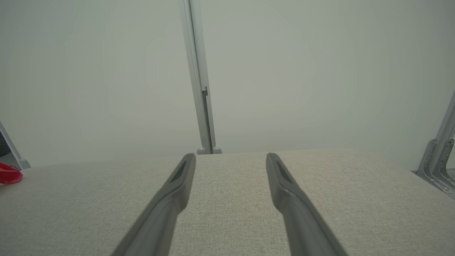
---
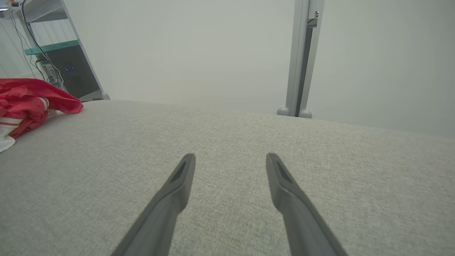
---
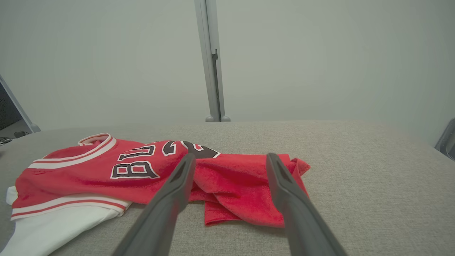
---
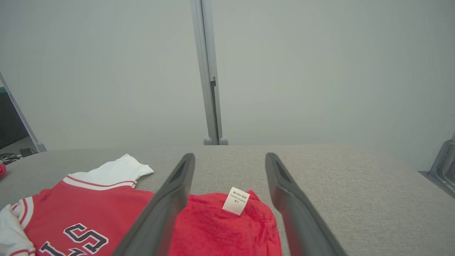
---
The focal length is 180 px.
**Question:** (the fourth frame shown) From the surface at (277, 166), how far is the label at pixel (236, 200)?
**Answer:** 144 mm or so.

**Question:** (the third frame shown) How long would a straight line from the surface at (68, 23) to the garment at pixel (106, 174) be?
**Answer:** 777 mm or so.

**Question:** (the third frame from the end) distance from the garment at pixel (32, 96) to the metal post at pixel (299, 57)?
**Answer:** Roughly 620 mm.

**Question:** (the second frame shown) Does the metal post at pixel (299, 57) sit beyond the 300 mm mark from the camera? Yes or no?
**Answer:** yes

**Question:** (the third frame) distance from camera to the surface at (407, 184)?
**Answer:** 232 mm.

